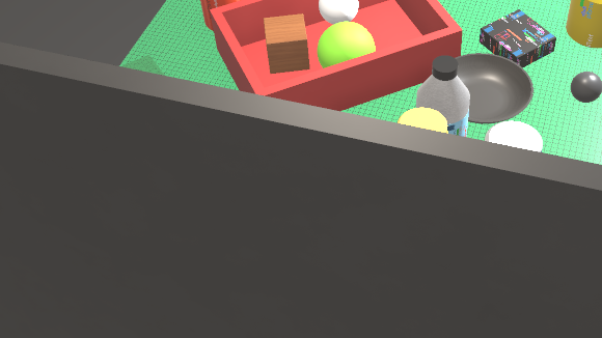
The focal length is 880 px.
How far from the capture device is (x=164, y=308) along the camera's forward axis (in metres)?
0.81

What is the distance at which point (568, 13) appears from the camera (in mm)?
1276

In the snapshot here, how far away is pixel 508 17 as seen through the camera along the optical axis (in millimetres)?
1285

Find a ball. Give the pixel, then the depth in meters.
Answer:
[586,86], 1.167 meters

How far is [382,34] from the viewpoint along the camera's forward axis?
1317 millimetres

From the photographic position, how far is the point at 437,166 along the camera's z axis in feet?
1.76

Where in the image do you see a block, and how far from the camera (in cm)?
[286,44], 123.8 cm

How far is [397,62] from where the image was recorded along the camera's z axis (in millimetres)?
1198

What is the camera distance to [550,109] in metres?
1.20

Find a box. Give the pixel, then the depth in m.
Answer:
(517, 38), 1.253 m

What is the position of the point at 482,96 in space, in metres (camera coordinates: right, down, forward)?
(0.251, -0.100, 1.215)

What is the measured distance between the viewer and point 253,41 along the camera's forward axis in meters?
1.32
